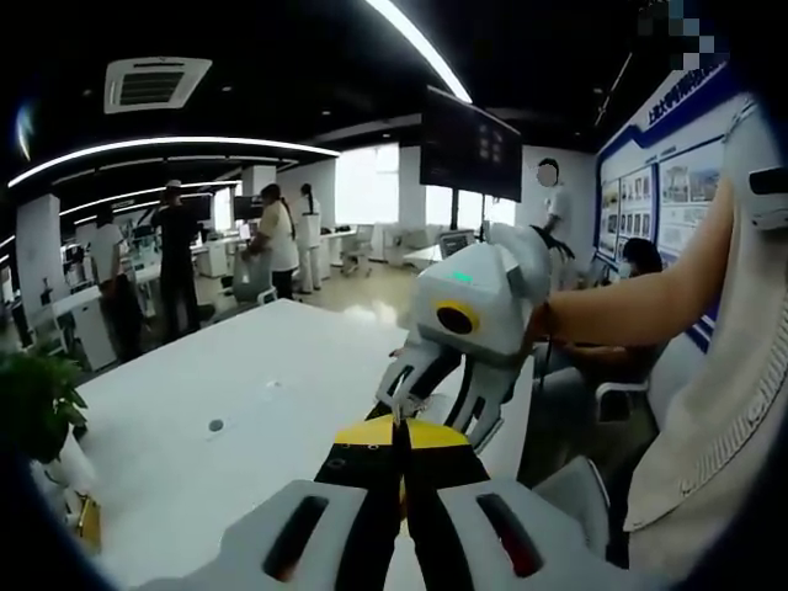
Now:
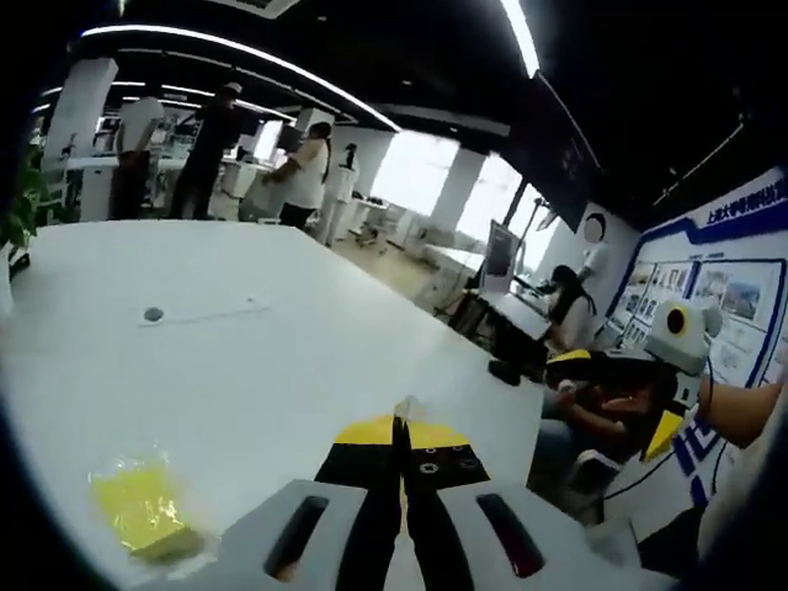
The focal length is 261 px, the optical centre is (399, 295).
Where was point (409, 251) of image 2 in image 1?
[392, 262]
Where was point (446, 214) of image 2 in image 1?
[412, 214]
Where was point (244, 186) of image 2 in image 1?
[219, 265]
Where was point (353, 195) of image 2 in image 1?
[322, 232]
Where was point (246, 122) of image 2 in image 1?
[200, 210]
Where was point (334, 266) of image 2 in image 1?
[327, 323]
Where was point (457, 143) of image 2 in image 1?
[395, 145]
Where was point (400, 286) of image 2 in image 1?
[395, 299]
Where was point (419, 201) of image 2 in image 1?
[382, 211]
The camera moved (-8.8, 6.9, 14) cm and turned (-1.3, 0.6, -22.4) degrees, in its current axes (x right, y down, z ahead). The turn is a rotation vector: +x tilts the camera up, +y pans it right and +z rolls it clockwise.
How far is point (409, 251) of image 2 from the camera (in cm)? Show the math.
In image 1: (392, 262)
Lens distortion: small
With the camera's turn undone = (392, 262) rotated by (1.3, -0.6, 22.4) degrees = (404, 255)
Parallax in x = 404 - 409 = -5 px, too small to triangulate
Estimated depth ~ 507.9 cm
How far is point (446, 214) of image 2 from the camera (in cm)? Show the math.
In image 1: (412, 214)
Lens distortion: small
With the camera's turn undone = (412, 214) rotated by (1.3, -0.6, 22.4) degrees = (441, 218)
Parallax in x = 441 - 446 = -5 px, too small to triangulate
Estimated depth ~ 483.2 cm
